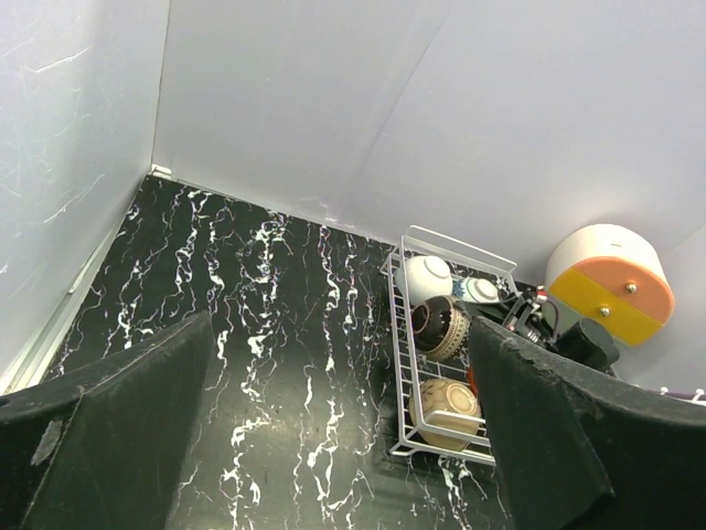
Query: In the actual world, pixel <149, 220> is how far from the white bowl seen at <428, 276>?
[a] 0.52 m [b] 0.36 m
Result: a
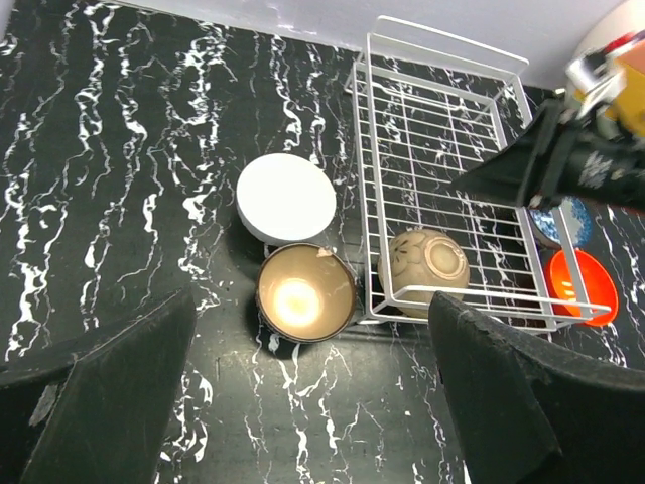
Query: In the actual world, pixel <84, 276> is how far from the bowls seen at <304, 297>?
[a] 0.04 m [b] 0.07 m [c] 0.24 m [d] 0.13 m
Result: c
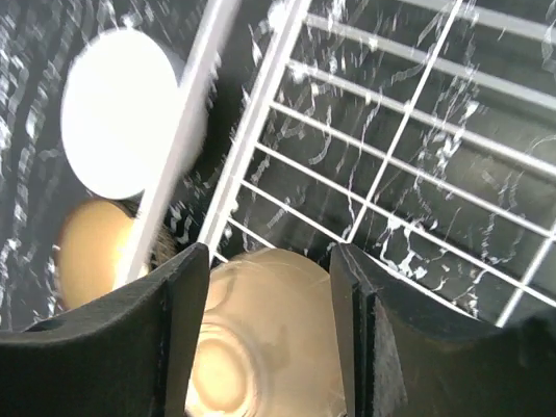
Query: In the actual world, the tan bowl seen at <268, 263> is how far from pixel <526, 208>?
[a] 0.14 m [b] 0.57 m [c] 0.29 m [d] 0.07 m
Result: a
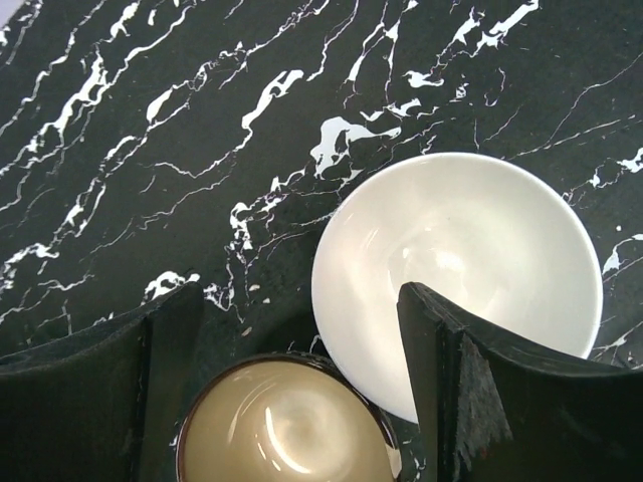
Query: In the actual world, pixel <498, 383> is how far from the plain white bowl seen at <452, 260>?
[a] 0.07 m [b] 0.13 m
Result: b
